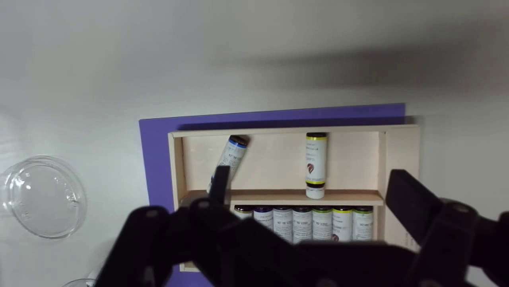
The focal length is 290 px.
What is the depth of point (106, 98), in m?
0.376
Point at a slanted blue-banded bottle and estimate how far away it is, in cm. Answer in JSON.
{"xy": [233, 154], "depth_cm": 34.4}
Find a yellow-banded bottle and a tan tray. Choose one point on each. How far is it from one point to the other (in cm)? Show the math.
Yellow-banded bottle: pixel (316, 159), depth: about 33.7 cm
Tan tray: pixel (401, 159), depth: about 32.6 cm
Difference across the image: about 9.2 cm
Depth difference = 33.7 - 32.6 = 1.1 cm
Total distance = sqrt(difference across the image^2 + depth difference^2) = sqrt(9.2^2 + 1.1^2) = 9.3 cm
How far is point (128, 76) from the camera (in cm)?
36.9
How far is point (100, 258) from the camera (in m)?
0.413
